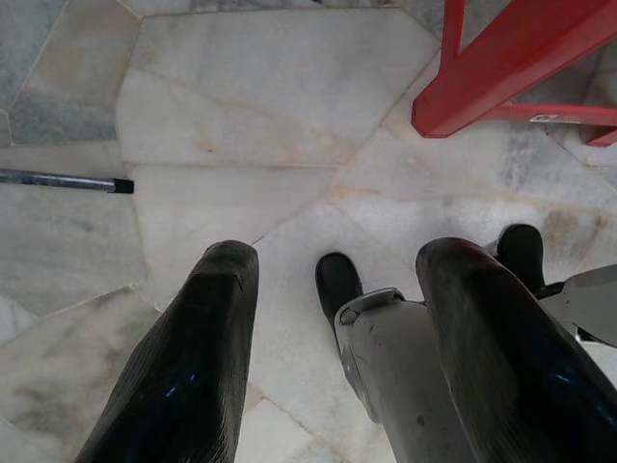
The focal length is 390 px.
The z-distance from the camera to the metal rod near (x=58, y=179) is 616 millimeters.
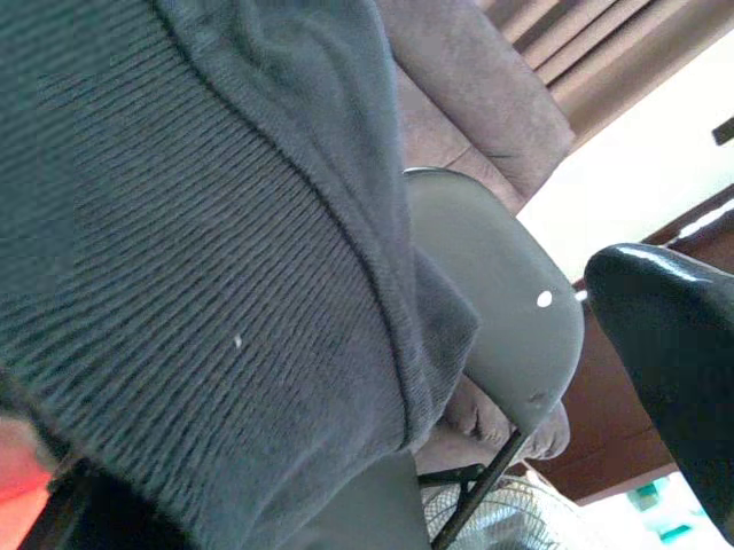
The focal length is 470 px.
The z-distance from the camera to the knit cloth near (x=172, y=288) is 58 millimeters.
